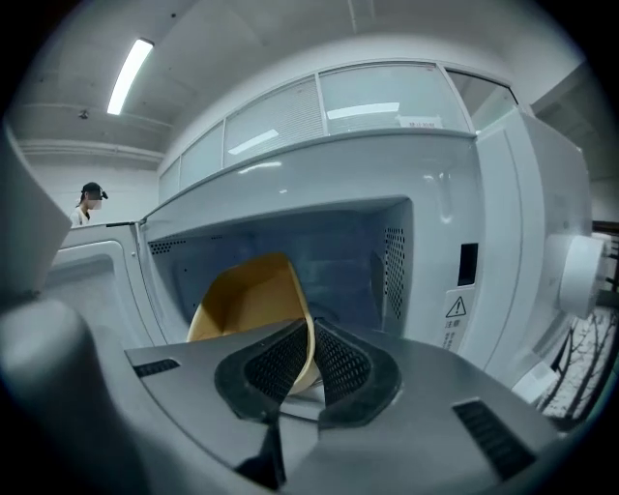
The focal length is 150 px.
Point to the tray. Not visible? Then just say 'missing'.
column 247, row 294
Is the gap between the camera and the spot at pixel column 353, row 185 smaller than 2 inches? True or false?
False
